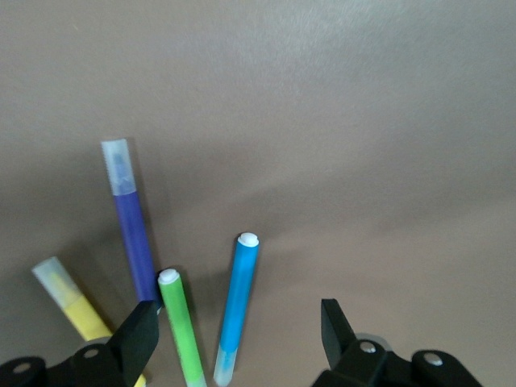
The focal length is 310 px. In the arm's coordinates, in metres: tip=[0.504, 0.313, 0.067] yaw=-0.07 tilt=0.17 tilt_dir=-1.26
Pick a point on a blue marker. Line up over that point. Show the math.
Blue marker: at (115, 149)
Where the gripper would land: (238, 255)
Error right in the image: about -0.076 m
Error up in the image: about 0.077 m
Image right, in the arm's axes = (cos(yaw), sin(yaw)) = (cos(-0.07), sin(-0.07)) = (0.998, -0.070)
Image up, in the arm's axes = (-sin(yaw), cos(yaw)) = (0.070, 0.998)
Move = error right * image right + error up * image up = -0.076 * (0.998, -0.070) + 0.077 * (0.070, 0.998) = (-0.070, 0.082) m
New position = tip + move = (0.504, 0.313) + (-0.070, 0.082) = (0.434, 0.395) m
Length of the move = sqrt((-0.070)^2 + 0.082^2) = 0.108 m
Lined up already (within 0.02 m)? 0.108 >= 0.02, so no
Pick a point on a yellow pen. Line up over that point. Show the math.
Yellow pen: at (52, 276)
Where the gripper would land: (238, 255)
Error right in the image: about -0.130 m
Error up in the image: about -0.010 m
Image right, in the arm's axes = (cos(yaw), sin(yaw)) = (cos(-0.07), sin(-0.07)) = (0.998, -0.070)
Image up, in the arm's axes = (-sin(yaw), cos(yaw)) = (0.070, 0.998)
Move = error right * image right + error up * image up = -0.130 * (0.998, -0.070) + (-0.010) * (0.070, 0.998) = (-0.130, -0.001) m
New position = tip + move = (0.504, 0.313) + (-0.130, -0.001) = (0.374, 0.312) m
Length of the move = sqrt((-0.130)^2 + (-0.001)^2) = 0.130 m
Lined up already (within 0.02 m)? 0.130 >= 0.02, so no
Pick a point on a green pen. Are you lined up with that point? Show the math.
Green pen: at (171, 285)
Where the gripper would land: (238, 255)
Error right in the image: about -0.049 m
Error up in the image: about -0.021 m
Image right, in the arm's axes = (cos(yaw), sin(yaw)) = (cos(-0.07), sin(-0.07)) = (0.998, -0.070)
Image up, in the arm's axes = (-sin(yaw), cos(yaw)) = (0.070, 0.998)
Move = error right * image right + error up * image up = -0.049 * (0.998, -0.070) + (-0.021) * (0.070, 0.998) = (-0.050, -0.018) m
New position = tip + move = (0.504, 0.313) + (-0.050, -0.018) = (0.454, 0.295) m
Length of the move = sqrt((-0.050)^2 + (-0.018)^2) = 0.053 m
Lined up (within 0.02 m)? 0.053 >= 0.02, so no
